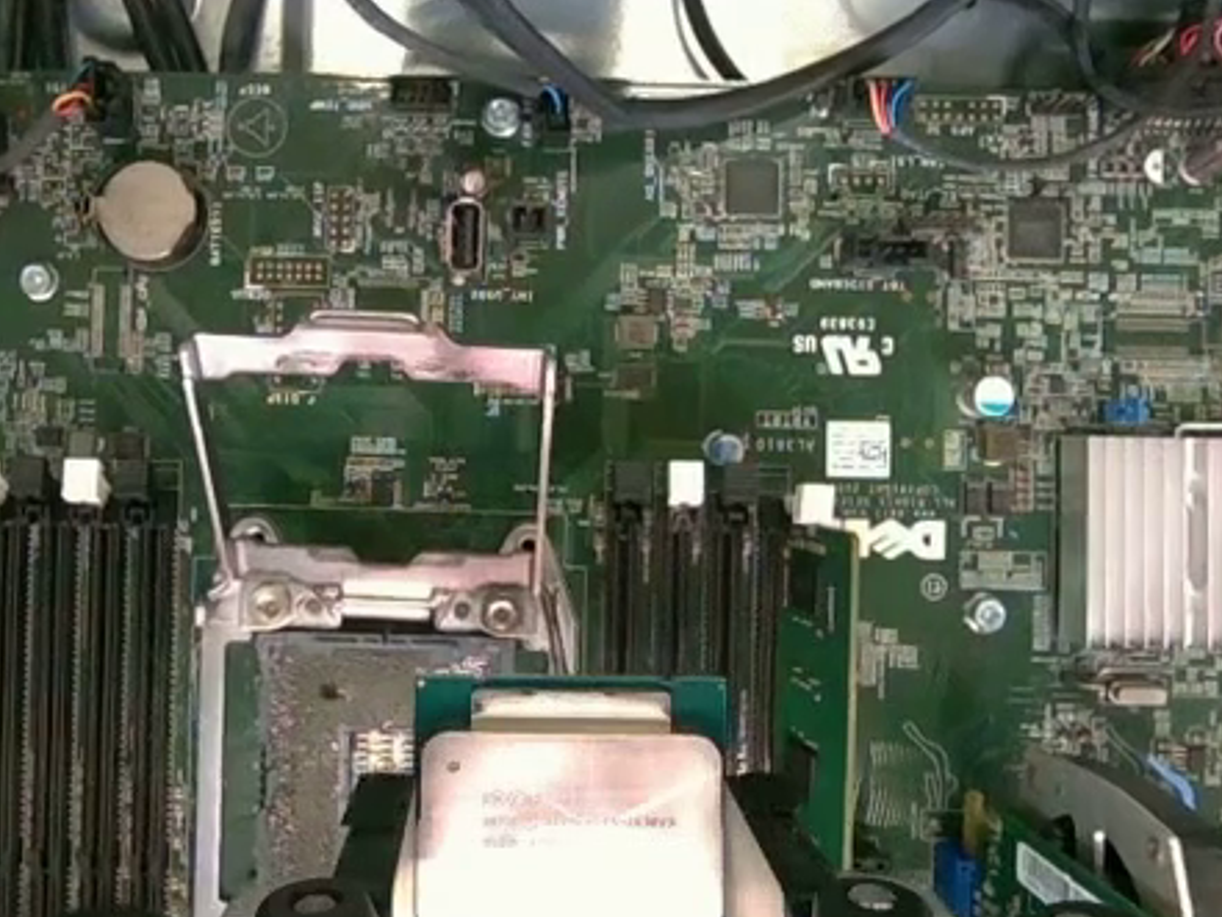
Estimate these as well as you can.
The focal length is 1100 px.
For a narrow frame that holds only half the photo, left or right, which half should go in so the part of the cpu cover located at (364, 344) is excluded? -> right
To set a cup at the far right of the pair in the image, next to which object should it go, the chip located at (566, 879) or the heatsink? -> the heatsink
Looking from the camera, where would a wedge on the heatsink stop it from drifting sideways into the coin battery located at (142, 209), right or left? -> left
If the heatsink were set centered on the coin battery located at (142, 209), would some of the coin battery located at (142, 209) still show around it when seen from above? -> no
To push the coin battery located at (142, 209) away from the chip located at (566, 879), which side of the coin battery located at (142, 209) does my hand go on, left or right, from the camera's view? -> right
Relative to the cpu cover located at (364, 344), is steering to the left a move away from or toward it? -> toward
